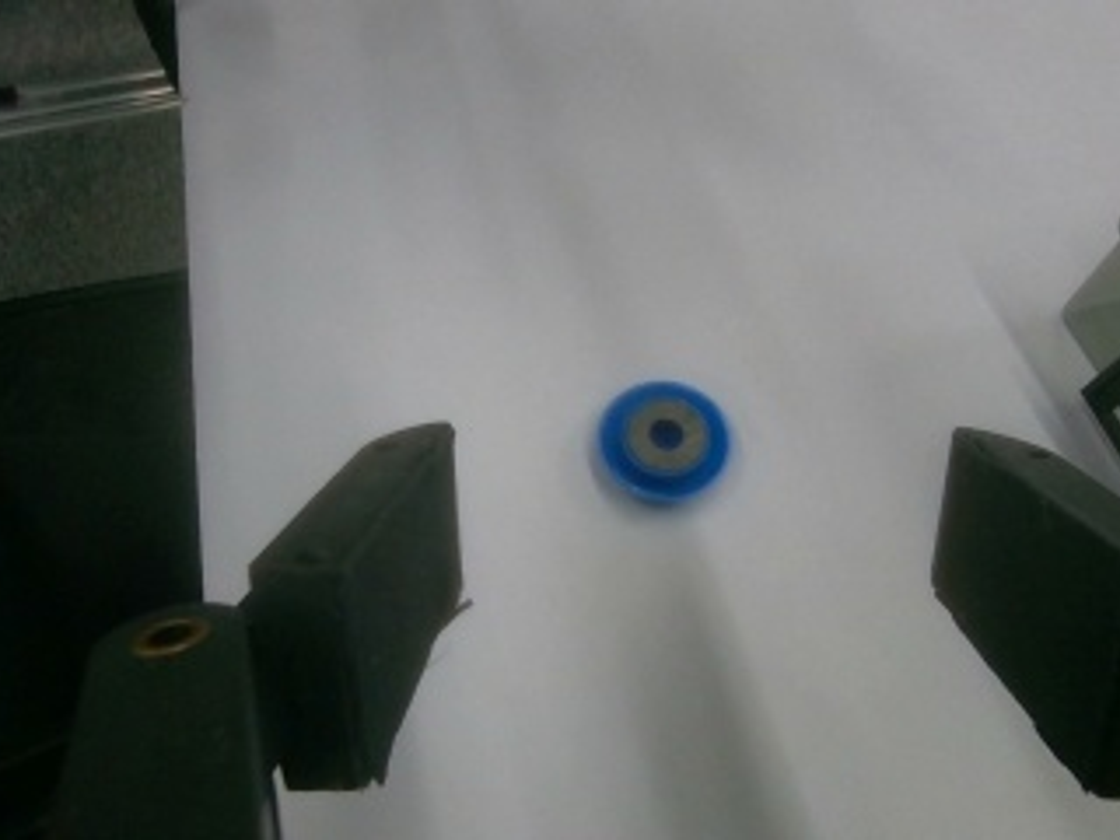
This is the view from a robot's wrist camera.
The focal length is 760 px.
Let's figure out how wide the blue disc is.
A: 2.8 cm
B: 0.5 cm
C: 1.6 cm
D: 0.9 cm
A: 2.8 cm
